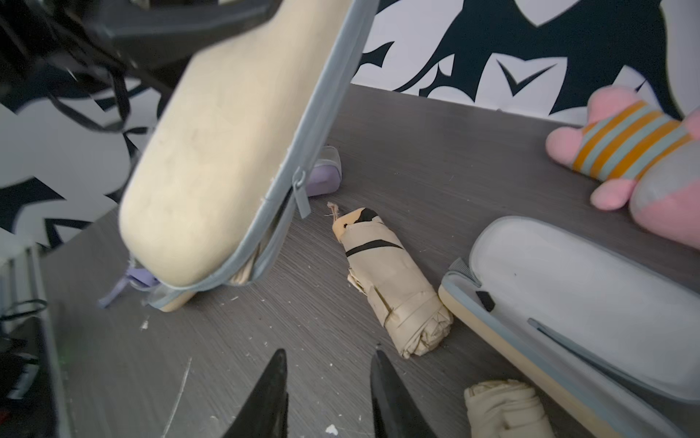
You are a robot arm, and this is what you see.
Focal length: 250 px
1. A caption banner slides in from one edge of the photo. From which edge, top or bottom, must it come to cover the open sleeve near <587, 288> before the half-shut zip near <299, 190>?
Bottom.
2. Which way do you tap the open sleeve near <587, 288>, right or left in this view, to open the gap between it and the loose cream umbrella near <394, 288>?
Right.
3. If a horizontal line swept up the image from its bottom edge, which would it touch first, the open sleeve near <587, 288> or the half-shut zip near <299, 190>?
The open sleeve.
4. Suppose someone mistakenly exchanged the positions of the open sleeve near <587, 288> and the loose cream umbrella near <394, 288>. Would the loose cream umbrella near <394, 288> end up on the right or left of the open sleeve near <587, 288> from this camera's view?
Right.
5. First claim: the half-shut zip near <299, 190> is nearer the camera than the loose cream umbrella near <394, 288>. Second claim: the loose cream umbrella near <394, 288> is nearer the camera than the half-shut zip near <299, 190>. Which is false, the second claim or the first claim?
The second claim.
